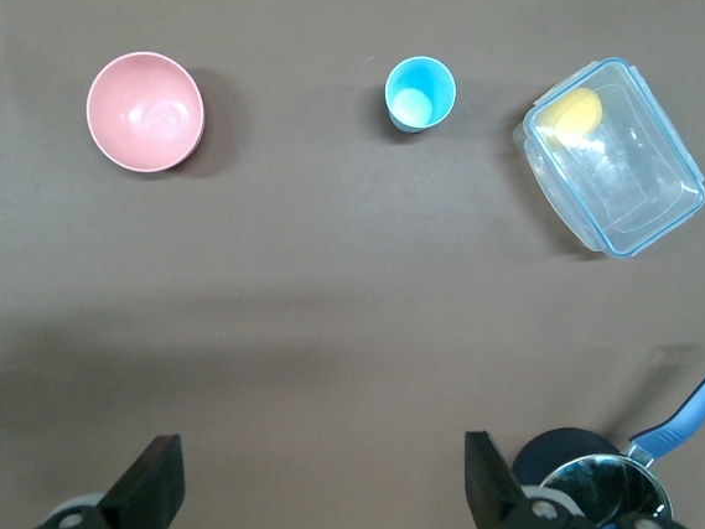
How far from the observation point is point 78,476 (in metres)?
0.65

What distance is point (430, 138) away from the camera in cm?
60.2

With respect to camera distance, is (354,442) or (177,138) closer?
(177,138)

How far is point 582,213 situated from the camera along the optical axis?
1.754 feet

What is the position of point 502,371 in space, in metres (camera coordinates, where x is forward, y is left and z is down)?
(0.626, -0.197, 0.140)

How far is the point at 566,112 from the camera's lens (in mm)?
537

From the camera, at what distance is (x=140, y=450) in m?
0.64

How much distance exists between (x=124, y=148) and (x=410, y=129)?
0.35 m

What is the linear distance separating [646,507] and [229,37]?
0.77 metres

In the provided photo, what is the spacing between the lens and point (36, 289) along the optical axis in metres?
0.62

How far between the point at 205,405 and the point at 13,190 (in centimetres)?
37.2

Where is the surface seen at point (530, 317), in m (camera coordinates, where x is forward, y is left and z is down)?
(0.620, -0.232, 0.069)

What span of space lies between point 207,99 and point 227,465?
47.9cm

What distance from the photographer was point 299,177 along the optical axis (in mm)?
608

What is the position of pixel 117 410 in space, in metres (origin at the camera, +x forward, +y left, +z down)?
(0.638, 0.314, 0.195)

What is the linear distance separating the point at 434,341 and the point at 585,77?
1.174 feet

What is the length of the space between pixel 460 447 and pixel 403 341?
16.5cm

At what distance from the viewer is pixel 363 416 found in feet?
2.08

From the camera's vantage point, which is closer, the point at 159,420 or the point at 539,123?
the point at 539,123

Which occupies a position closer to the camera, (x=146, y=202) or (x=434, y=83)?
(x=434, y=83)

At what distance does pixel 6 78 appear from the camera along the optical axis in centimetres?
60.3
